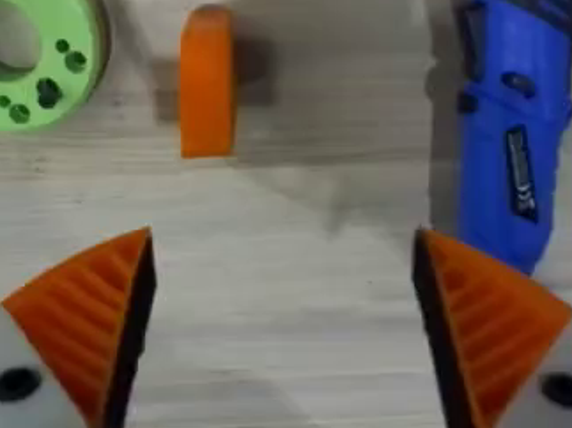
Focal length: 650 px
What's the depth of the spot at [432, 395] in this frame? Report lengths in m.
0.422 m
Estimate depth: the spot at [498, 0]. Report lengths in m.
0.277 m
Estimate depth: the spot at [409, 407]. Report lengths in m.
0.426 m
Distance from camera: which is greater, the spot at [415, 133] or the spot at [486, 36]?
the spot at [415, 133]
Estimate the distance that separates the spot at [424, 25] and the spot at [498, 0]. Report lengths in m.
0.043 m
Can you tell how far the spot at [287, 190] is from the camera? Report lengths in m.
0.350 m
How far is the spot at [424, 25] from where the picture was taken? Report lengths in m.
0.313 m
